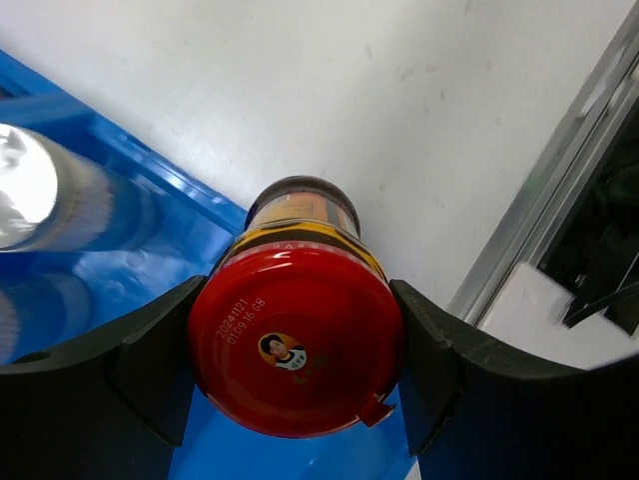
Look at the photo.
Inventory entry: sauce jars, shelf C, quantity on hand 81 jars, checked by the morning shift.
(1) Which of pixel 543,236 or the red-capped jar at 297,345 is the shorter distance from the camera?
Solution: The closer one is the red-capped jar at 297,345.
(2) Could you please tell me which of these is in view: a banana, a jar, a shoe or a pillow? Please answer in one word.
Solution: Jar
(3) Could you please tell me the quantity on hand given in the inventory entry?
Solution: The quantity on hand is 81 jars.
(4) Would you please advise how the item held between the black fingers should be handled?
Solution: Please keep a steady, moderate grip on it and lower it gently so that it doesn't slip or get knocked.
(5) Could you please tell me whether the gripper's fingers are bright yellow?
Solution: No, the gripper's fingers are black.
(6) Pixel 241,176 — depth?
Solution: Pixel 241,176 sits about 33.0 cm away.
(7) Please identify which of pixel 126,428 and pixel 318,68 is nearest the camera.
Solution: Looks like pixel 126,428.
